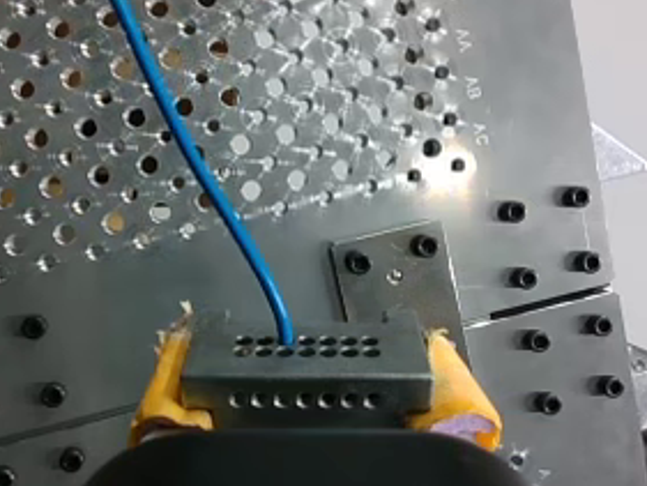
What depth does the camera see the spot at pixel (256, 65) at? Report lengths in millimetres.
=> 290 mm.
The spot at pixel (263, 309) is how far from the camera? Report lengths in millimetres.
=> 301 mm.
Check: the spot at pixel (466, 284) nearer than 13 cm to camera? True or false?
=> False.
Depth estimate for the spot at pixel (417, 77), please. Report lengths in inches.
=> 12 in.
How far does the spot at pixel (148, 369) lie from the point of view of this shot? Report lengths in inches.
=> 12 in.
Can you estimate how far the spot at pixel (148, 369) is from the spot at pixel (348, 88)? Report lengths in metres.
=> 0.15 m.
